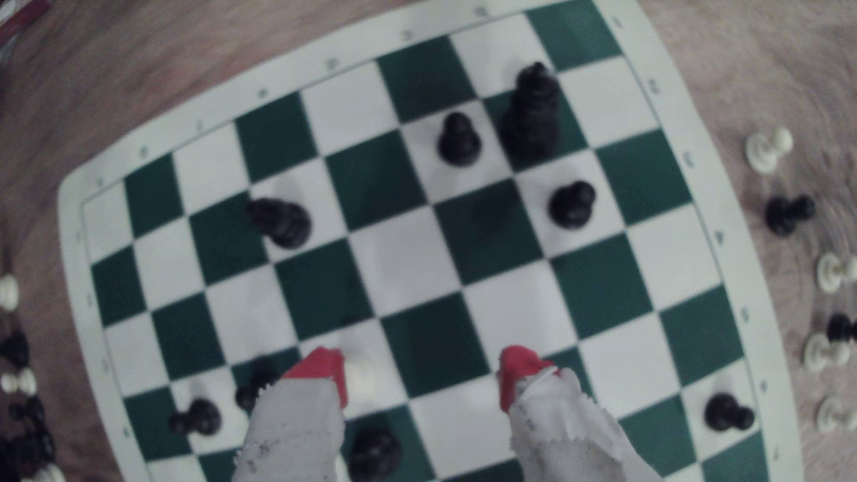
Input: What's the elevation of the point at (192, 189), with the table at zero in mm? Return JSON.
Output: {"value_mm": 0}
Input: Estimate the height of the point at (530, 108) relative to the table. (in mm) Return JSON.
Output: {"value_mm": 41}
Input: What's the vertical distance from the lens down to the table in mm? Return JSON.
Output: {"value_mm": 226}
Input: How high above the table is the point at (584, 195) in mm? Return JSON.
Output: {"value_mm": 28}
